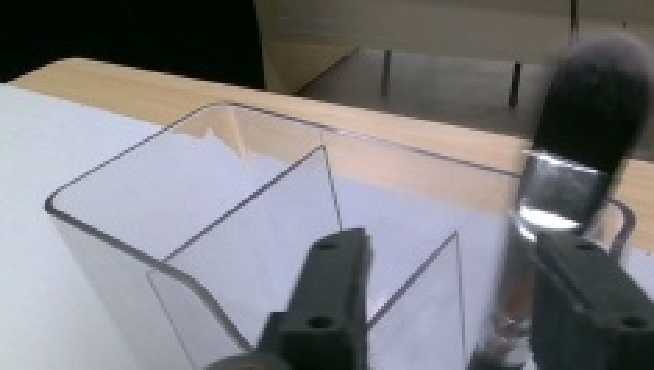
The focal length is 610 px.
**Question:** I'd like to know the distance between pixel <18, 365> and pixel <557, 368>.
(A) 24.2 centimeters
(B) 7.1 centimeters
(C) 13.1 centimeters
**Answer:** A

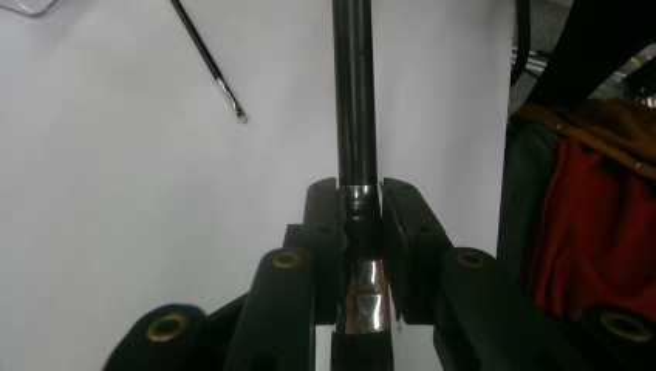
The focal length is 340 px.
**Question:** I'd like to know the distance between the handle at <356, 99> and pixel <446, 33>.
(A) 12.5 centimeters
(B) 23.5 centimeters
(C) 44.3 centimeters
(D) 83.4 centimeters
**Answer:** B

